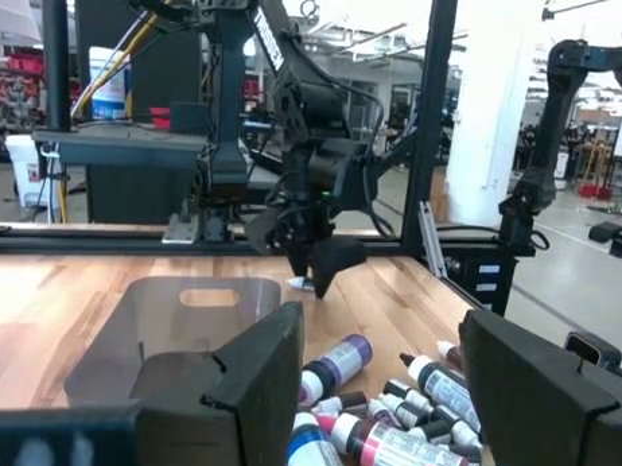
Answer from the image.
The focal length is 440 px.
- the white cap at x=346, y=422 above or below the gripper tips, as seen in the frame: below
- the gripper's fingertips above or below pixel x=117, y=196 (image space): below
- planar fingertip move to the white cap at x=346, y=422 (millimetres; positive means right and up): [-10, -180]
